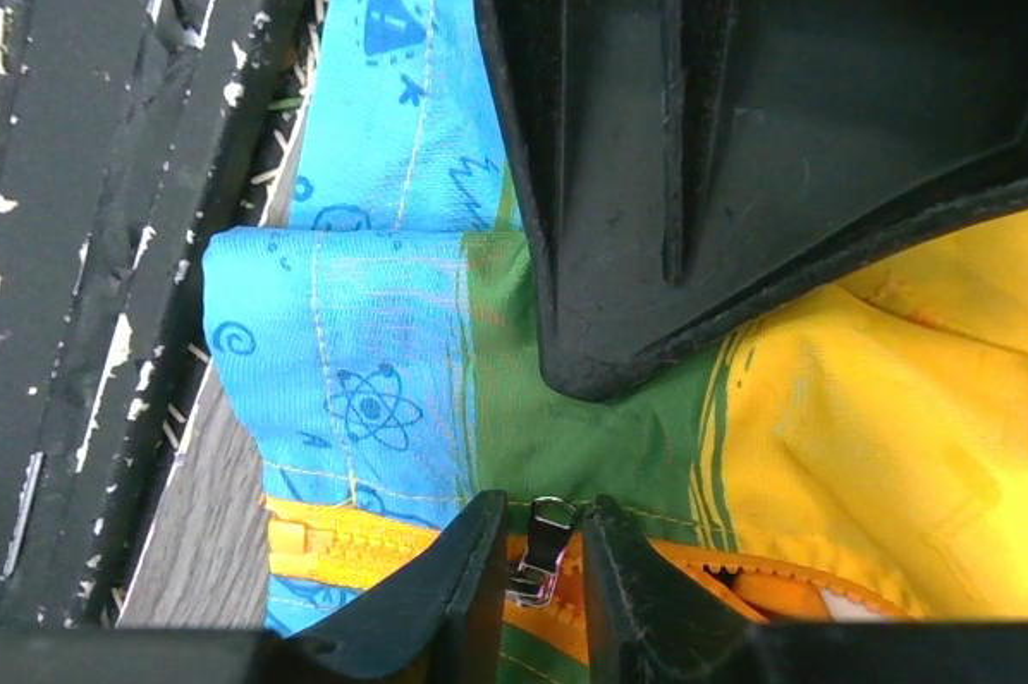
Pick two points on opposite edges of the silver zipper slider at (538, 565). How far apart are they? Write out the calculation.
True span: about 2.2 cm
Edge pixels: (527, 605), (558, 500)
Apparent span = sqrt((558 - 527)^2 + (605 - 500)^2) = 109 px
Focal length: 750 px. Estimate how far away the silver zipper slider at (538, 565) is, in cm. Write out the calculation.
Depth = focal length * true span / apparent span = 750 * 2.2 / 109 = 15.1 cm
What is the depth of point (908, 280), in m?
0.115
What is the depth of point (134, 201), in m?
0.144
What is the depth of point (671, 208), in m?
0.099
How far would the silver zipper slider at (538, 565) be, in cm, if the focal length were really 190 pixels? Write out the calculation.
Depth = focal length * true span / apparent span = 190 * 2.2 / 109 = 3.8 cm
